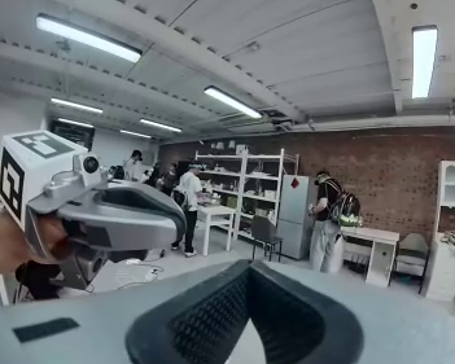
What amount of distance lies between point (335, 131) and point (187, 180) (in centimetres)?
289.9

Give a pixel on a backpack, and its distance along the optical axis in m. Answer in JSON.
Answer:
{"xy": [349, 203], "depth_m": 2.091}

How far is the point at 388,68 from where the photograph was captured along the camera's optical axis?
1.68 metres

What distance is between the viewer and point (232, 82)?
2.60 m

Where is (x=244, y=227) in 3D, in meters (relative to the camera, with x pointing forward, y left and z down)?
(4.463, -0.379, 1.052)

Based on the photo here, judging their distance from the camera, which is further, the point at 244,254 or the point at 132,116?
the point at 132,116

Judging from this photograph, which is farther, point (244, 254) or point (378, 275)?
point (244, 254)

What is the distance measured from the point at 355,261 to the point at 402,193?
140.0cm

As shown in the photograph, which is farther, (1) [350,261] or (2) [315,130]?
(2) [315,130]

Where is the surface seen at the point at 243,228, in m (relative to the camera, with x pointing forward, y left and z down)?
(4.486, -0.350, 1.087)

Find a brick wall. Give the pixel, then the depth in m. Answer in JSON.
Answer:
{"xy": [403, 177], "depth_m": 2.436}

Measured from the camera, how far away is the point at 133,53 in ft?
5.94

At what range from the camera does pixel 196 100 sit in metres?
4.04

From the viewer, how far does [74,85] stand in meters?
3.52

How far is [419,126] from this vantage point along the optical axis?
2.22 meters

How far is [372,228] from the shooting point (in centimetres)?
278.3

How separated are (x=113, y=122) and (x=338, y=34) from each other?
19.589ft

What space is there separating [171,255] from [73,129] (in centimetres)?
517.5

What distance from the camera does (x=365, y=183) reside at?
9.609 ft
